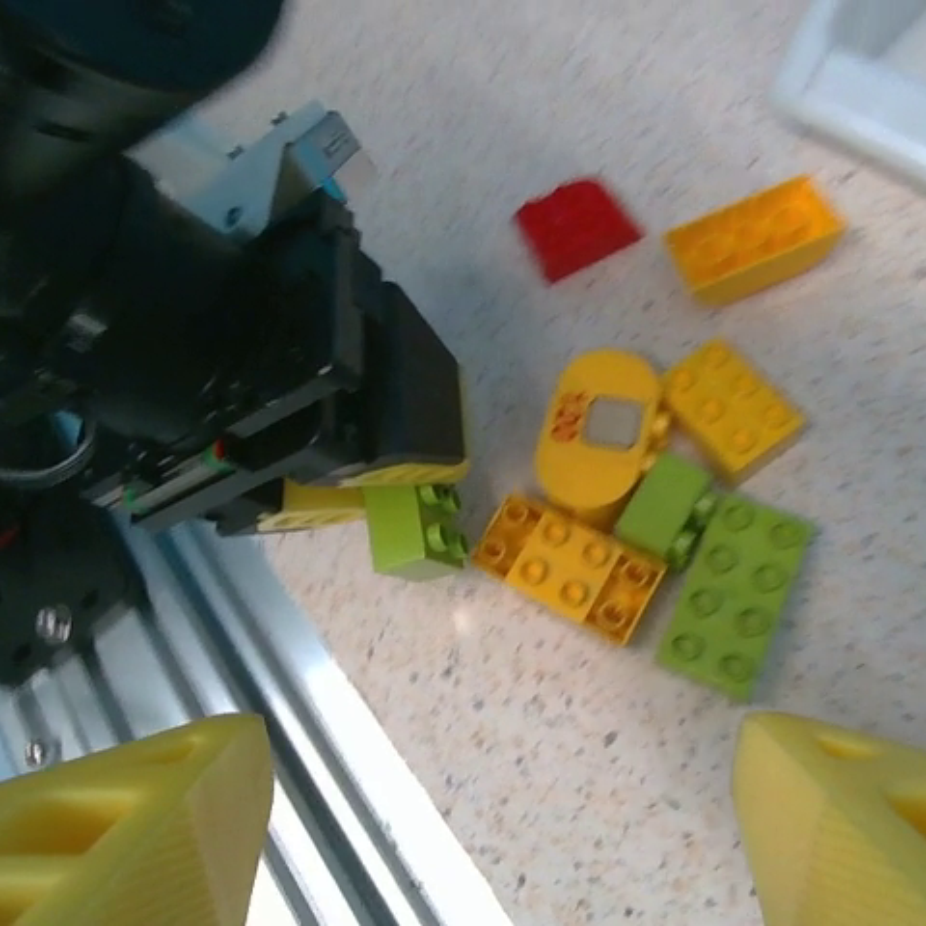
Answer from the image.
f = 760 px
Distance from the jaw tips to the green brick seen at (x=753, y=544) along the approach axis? 0.148m.
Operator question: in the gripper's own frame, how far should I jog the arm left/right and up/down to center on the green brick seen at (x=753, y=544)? 0.087m right and 0.062m down.
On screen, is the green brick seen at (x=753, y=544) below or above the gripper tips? Above.
